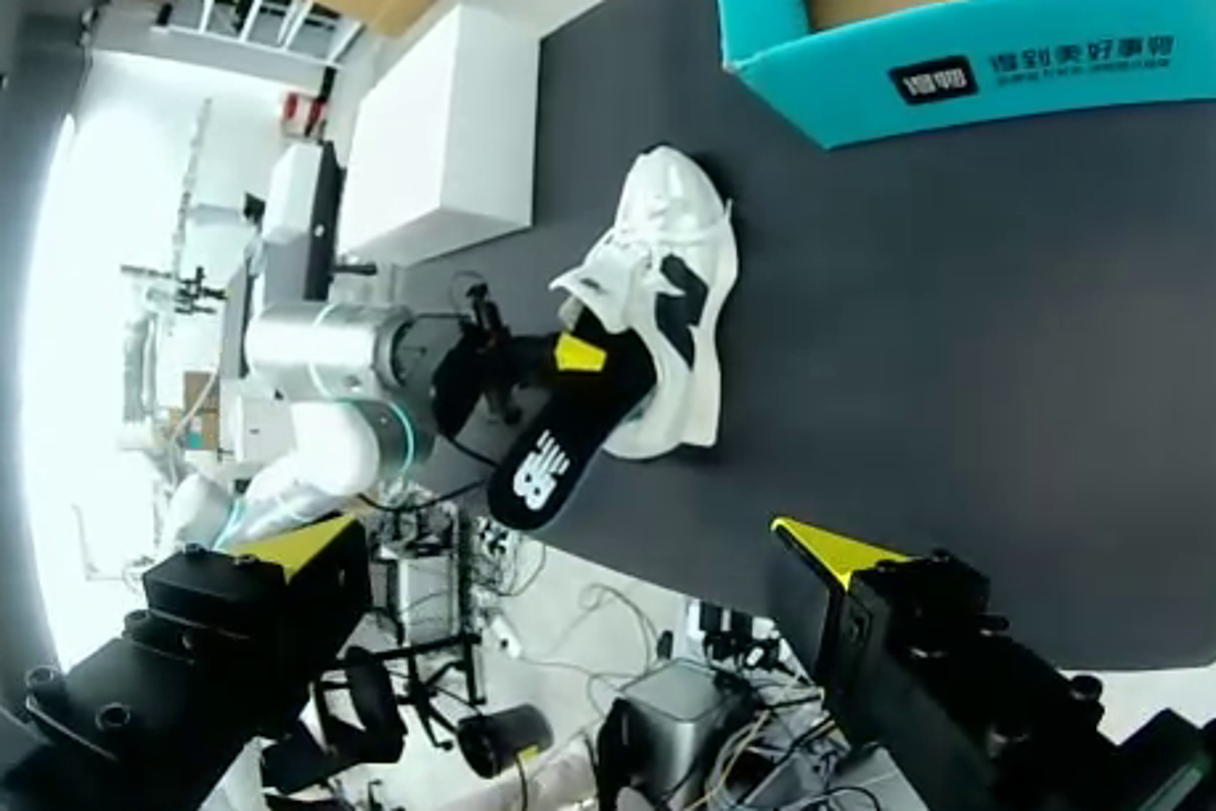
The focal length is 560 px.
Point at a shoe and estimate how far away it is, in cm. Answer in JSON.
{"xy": [658, 276], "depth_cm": 46.7}
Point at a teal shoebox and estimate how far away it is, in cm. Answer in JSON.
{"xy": [1005, 38], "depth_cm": 21.7}
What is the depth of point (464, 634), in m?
2.025
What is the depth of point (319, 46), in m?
4.284
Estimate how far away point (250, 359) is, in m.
0.548
